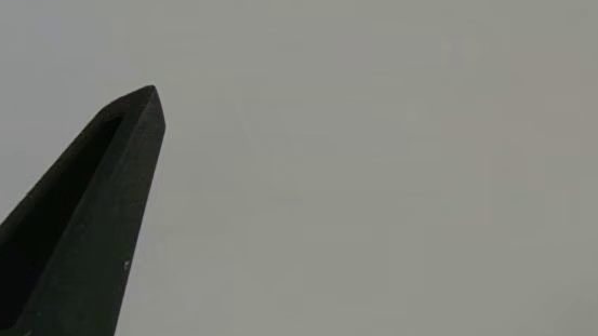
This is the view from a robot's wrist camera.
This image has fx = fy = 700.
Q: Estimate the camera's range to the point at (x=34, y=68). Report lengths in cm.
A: 51.7
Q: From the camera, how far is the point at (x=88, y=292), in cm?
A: 9.0
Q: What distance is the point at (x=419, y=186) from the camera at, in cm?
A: 36.8
